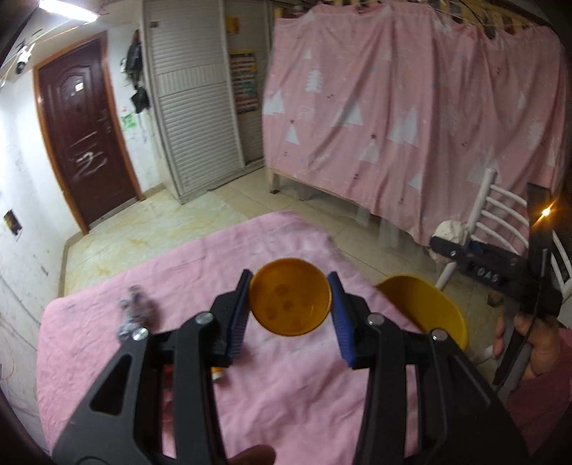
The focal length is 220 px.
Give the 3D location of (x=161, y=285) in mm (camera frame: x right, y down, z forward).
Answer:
(-185, 87, 274)

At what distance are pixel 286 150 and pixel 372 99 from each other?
74.3 centimetres

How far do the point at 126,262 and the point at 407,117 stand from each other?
2.097 metres

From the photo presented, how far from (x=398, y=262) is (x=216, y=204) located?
1.522 meters

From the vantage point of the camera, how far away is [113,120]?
4.877ft

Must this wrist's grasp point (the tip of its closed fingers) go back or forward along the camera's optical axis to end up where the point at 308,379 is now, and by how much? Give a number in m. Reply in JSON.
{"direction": "forward", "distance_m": 0.039}

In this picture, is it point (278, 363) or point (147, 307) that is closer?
point (278, 363)

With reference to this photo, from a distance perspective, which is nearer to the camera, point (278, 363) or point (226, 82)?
point (278, 363)

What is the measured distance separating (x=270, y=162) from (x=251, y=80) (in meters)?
1.003

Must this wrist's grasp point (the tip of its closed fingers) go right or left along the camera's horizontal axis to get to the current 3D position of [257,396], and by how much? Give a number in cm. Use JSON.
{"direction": "left", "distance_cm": 3.0}

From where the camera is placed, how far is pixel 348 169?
4.209 ft

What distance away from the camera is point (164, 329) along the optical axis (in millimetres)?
221

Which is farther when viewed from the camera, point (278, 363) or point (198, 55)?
point (198, 55)

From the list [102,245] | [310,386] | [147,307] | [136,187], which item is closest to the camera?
[310,386]

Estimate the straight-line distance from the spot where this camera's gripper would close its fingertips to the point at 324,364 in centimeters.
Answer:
11.5

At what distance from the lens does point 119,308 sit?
236 mm

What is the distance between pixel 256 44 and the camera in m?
1.685

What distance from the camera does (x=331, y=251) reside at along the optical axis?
12.10 inches

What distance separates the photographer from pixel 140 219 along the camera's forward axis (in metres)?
1.787

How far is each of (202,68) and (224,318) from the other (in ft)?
6.838

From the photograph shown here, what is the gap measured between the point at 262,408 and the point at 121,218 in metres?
2.444

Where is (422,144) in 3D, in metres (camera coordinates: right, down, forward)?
(0.671, -0.412, 0.917)

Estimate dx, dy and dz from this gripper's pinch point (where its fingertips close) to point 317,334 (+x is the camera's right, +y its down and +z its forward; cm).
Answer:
(3.0, 8.2, 8.5)

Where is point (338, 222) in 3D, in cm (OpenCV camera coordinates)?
(35.3, -2.8, 156.7)

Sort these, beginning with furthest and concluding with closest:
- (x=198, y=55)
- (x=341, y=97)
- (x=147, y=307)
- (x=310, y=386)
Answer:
1. (x=198, y=55)
2. (x=341, y=97)
3. (x=147, y=307)
4. (x=310, y=386)

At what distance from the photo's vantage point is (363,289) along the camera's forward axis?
10.16 inches

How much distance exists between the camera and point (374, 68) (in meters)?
0.927
